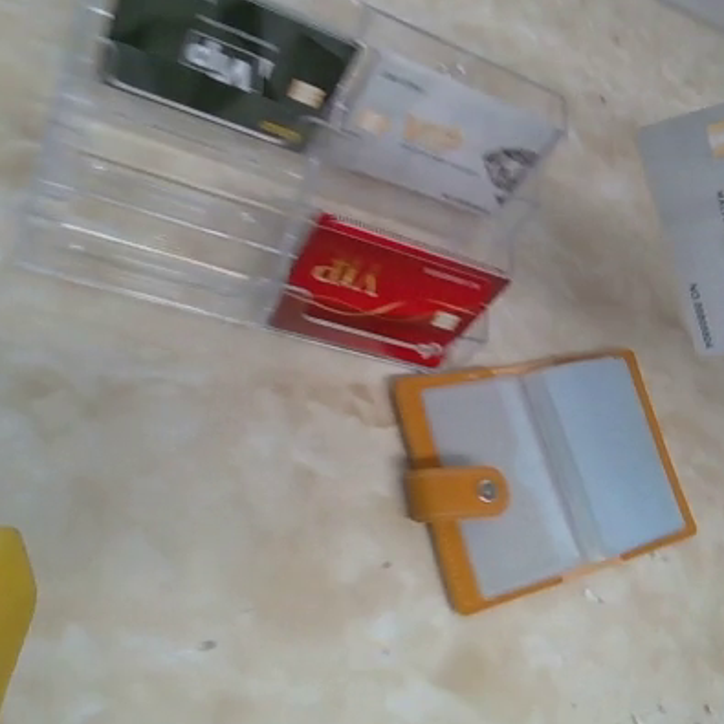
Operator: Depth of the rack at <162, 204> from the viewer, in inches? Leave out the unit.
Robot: 12.5
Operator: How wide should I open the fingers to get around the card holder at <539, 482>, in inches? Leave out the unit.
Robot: 3.9
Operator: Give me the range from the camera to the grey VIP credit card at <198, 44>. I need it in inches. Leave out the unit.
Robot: 10.4
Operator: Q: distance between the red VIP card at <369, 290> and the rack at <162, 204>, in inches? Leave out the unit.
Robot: 3.9
